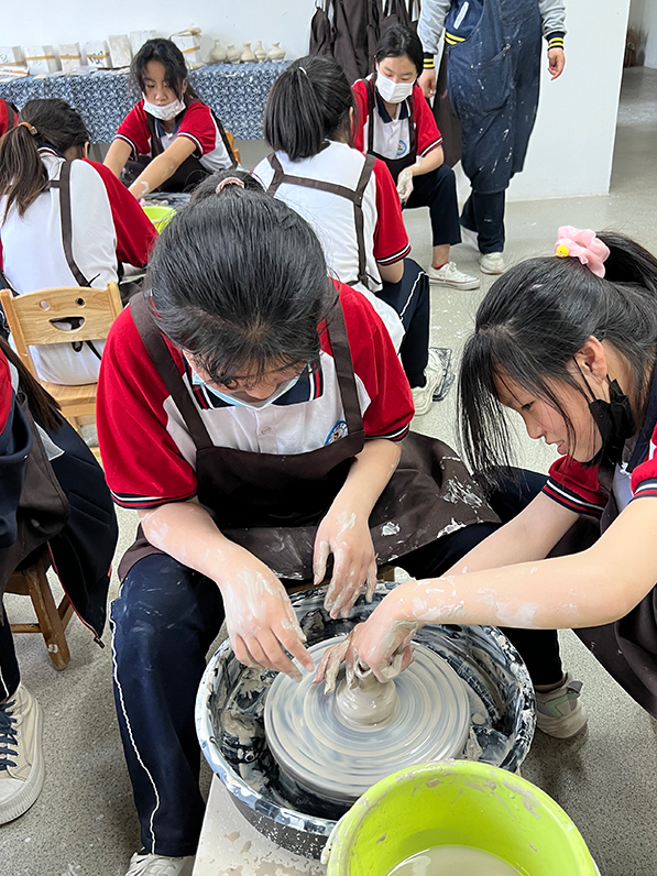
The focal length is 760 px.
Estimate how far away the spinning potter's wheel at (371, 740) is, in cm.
113.4
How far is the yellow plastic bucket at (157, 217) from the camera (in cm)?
291.8
